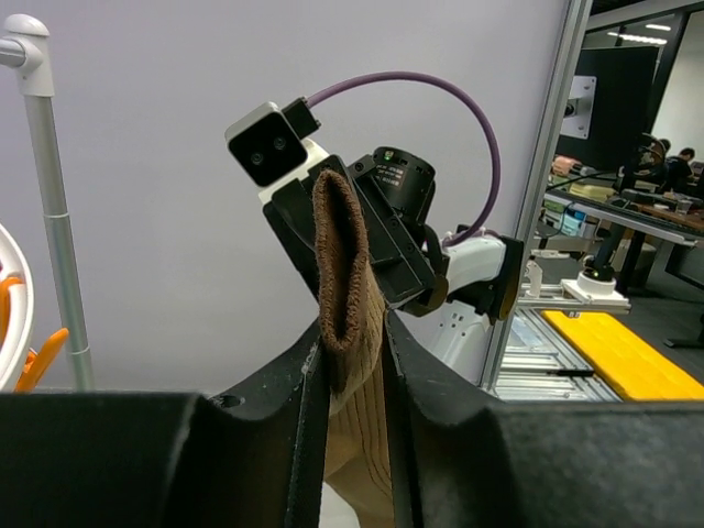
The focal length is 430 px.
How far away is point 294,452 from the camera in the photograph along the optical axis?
2.55 inches

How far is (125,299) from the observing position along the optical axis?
31.28 inches

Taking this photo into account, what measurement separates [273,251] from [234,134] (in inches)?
20.42

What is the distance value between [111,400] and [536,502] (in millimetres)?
33

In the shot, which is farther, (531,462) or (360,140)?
(360,140)

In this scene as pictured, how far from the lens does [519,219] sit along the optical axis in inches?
32.51

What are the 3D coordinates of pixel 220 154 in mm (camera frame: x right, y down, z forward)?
(-230, -186, 717)

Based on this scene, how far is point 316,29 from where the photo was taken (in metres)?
0.67

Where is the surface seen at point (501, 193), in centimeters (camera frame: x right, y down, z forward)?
(26.5, -13.5, 80.0)

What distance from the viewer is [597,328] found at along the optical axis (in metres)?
2.23

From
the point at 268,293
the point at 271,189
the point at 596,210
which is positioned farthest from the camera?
the point at 596,210

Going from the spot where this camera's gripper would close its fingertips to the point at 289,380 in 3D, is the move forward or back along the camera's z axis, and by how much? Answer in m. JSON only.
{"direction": "back", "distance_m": 0.061}

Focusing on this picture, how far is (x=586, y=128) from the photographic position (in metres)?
0.88

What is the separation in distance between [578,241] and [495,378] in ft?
1.31

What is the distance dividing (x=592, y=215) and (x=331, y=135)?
59.4 centimetres

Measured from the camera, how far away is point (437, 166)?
77.5 centimetres

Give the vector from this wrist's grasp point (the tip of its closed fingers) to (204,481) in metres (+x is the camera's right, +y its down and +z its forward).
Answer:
(-0.012, 0.001, -0.111)

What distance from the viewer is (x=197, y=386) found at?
875 millimetres

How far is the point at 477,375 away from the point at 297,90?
673 millimetres

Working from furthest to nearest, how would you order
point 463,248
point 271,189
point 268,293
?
point 268,293
point 463,248
point 271,189

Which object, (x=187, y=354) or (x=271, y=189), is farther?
(x=187, y=354)

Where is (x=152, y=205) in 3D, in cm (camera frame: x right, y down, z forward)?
(-35.4, -10.4, 73.6)

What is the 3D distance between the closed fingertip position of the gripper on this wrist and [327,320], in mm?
34

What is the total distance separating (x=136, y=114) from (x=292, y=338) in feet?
1.57

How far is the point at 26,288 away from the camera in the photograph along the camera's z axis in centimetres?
24.0

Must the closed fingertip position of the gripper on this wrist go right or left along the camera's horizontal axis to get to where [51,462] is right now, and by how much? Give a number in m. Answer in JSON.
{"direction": "left", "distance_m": 0.021}

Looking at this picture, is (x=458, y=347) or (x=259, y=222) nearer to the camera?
(x=458, y=347)
